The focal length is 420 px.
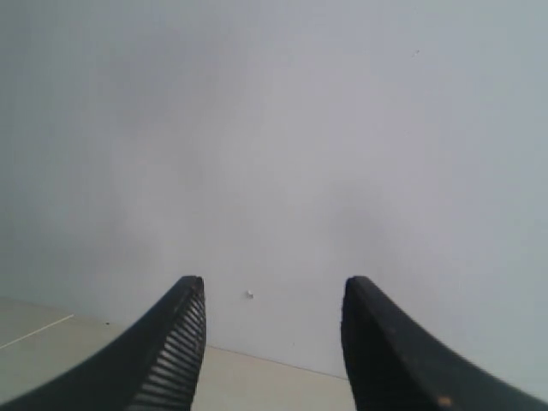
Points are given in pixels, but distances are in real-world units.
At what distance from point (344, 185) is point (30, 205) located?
29.63 inches

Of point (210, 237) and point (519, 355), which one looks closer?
point (519, 355)

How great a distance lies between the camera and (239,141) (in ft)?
2.407

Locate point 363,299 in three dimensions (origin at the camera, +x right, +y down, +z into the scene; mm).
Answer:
(22, 26, 101)

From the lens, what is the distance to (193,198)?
0.797 m

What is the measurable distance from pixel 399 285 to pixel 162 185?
0.470 metres

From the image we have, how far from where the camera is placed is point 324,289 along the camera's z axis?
722 mm

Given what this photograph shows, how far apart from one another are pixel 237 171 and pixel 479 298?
42.8 centimetres

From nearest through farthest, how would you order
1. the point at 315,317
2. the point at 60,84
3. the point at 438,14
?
the point at 438,14
the point at 315,317
the point at 60,84

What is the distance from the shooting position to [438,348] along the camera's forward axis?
0.081 metres

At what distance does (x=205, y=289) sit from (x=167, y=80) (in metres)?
0.403

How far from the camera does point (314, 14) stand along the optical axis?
639 mm

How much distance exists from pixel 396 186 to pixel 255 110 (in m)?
0.261

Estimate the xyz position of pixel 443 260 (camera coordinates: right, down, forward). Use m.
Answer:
(0.253, 0.108, 0.629)

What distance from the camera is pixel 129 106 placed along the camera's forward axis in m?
0.817

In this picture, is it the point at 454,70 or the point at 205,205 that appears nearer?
the point at 454,70

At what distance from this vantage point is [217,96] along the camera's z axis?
28.91 inches

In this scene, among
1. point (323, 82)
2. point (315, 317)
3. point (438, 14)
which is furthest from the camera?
point (315, 317)

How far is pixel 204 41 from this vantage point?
72.4 cm

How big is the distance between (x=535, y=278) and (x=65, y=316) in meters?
0.923

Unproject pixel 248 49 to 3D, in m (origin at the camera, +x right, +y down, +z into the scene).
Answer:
(-0.039, -0.227, 0.693)

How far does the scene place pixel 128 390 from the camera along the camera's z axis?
0.216ft

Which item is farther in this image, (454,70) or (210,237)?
(210,237)
